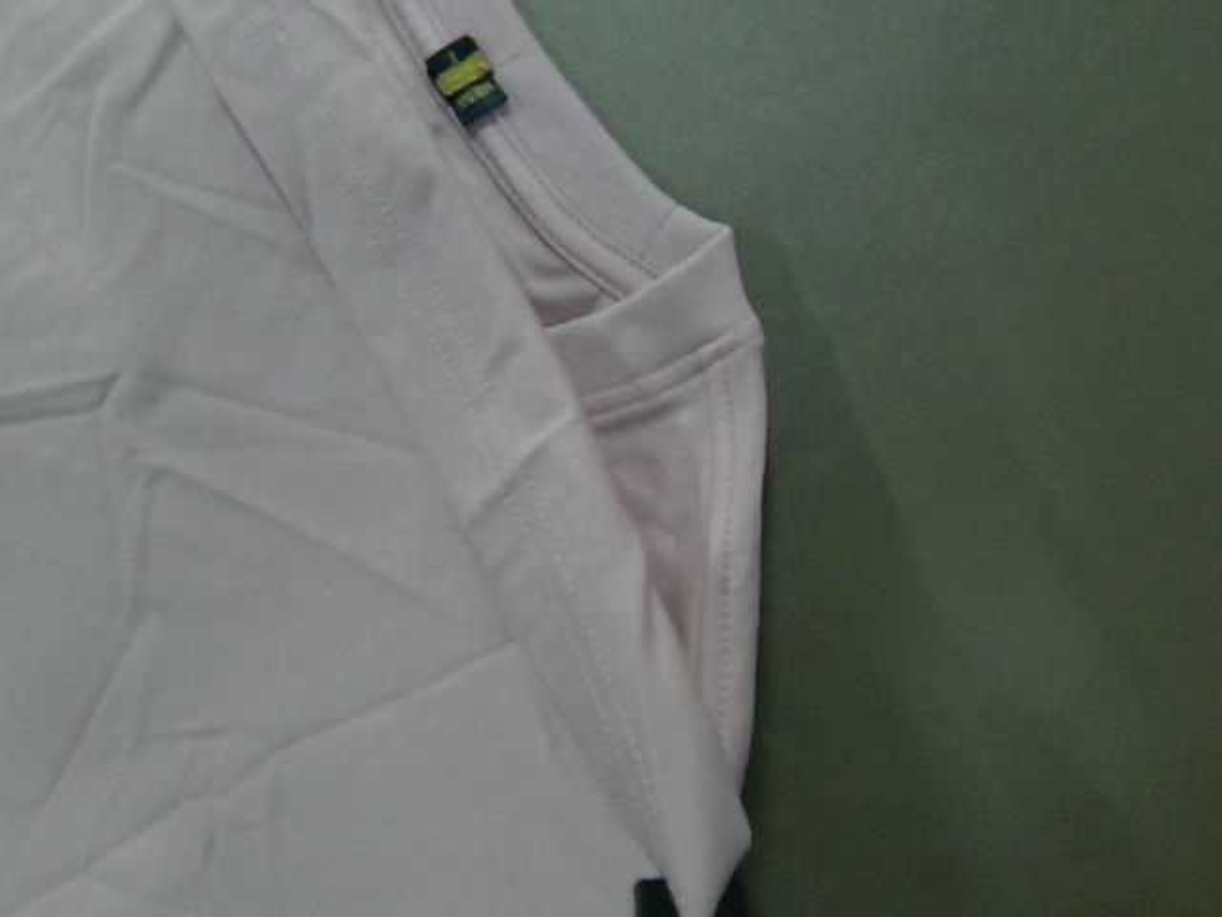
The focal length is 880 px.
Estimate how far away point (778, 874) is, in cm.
18.7
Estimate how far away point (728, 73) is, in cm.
18.4
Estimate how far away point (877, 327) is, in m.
0.183
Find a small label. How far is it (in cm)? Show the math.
Pixel: (464, 79)
Edges: (445, 46), (487, 116)
Apparent size = √((487 - 445)² + (116 - 46)²) = 82 px
Actual size ≈ 1.8 cm
Distance from the camera = focal length · actual size / apparent size = 880 · 1.8 / 82 = 19.3 cm
